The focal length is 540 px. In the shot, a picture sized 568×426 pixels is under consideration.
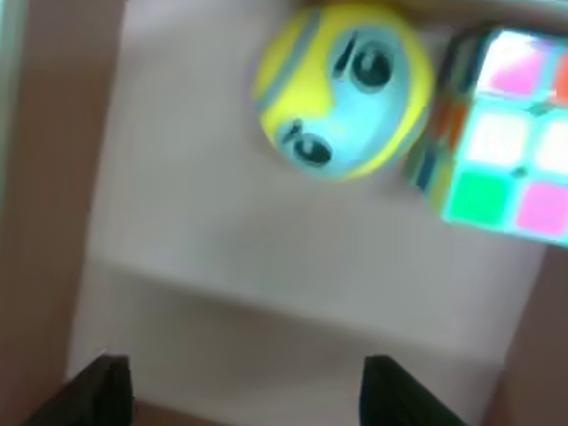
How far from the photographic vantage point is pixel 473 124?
6.22 inches

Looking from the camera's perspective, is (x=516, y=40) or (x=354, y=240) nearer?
(x=516, y=40)

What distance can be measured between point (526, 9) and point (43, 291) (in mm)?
182

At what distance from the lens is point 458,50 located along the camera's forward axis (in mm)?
180

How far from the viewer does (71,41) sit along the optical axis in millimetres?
168

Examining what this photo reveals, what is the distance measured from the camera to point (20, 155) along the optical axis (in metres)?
0.152

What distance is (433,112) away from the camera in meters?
0.190

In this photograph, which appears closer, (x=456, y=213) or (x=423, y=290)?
(x=456, y=213)

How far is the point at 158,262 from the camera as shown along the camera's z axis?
0.758 ft

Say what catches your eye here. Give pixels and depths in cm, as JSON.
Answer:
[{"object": "colored cube", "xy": [562, 143], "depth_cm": 15.8}]

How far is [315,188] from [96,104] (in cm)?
9.4

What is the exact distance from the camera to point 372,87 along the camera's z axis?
15.6cm

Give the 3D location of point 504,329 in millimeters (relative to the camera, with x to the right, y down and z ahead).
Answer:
(91, 48, 233)

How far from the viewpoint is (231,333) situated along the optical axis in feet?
0.779

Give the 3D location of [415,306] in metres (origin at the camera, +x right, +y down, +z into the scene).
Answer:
(0.054, 0.039, 0.231)

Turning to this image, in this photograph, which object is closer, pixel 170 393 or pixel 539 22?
pixel 539 22

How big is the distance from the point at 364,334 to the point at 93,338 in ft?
0.400

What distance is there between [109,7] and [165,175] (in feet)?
0.229
